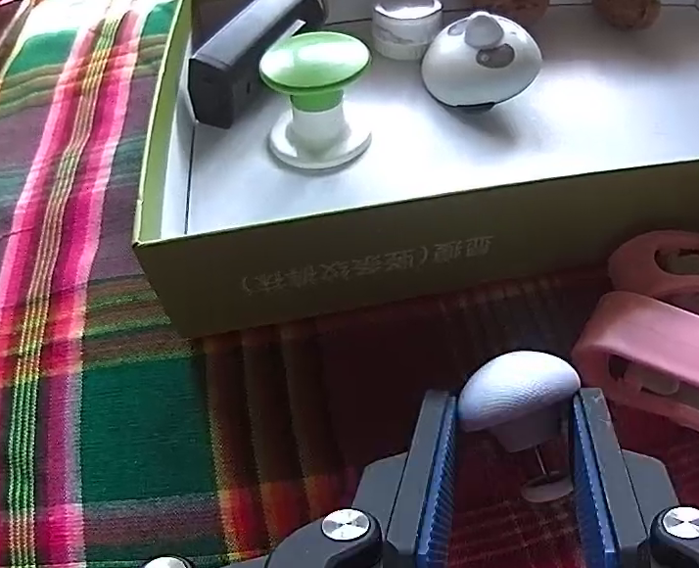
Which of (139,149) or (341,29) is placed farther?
(341,29)

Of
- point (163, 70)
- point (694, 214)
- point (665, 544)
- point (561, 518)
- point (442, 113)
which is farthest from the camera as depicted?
point (442, 113)

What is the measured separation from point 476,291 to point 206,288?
0.224 ft

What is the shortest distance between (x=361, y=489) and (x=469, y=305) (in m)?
0.07

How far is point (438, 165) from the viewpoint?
18.2cm

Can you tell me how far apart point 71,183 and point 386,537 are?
168 mm

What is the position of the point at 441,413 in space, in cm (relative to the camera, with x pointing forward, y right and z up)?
(10.9, 1.6, -2.4)

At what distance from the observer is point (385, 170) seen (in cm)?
18.1

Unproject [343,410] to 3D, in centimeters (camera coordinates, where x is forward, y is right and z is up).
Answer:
(13.9, -0.2, -2.9)

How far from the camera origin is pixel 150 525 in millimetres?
126

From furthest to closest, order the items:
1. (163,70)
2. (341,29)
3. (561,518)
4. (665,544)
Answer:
(341,29) > (163,70) > (561,518) > (665,544)

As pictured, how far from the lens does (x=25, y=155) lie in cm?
21.0

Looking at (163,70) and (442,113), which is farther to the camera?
(442,113)

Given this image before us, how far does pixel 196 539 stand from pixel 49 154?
15.6 cm

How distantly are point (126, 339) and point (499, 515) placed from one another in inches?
4.08

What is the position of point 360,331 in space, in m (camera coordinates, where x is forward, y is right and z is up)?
(0.151, 0.003, -0.012)

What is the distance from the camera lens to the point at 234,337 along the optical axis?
0.501 feet

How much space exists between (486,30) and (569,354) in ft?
0.37

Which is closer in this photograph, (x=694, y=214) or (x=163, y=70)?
(x=694, y=214)

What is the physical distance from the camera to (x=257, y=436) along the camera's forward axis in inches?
5.39

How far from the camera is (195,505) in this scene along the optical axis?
0.13 metres

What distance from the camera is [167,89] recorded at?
169 millimetres

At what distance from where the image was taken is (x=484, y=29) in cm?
18.5
